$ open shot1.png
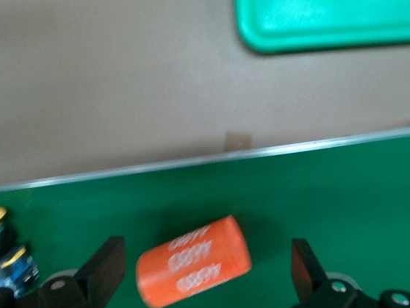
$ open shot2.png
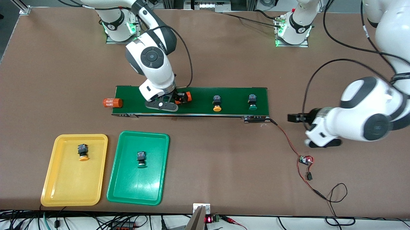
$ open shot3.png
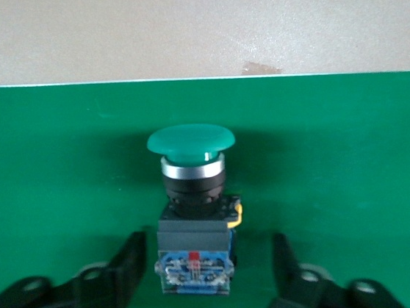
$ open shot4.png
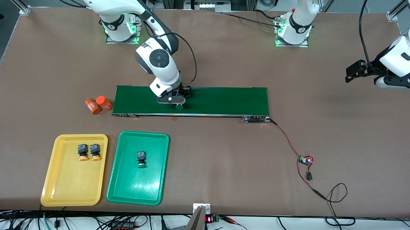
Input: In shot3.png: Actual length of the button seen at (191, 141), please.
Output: 0.041 meters
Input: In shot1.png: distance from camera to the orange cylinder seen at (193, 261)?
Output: 0.204 meters
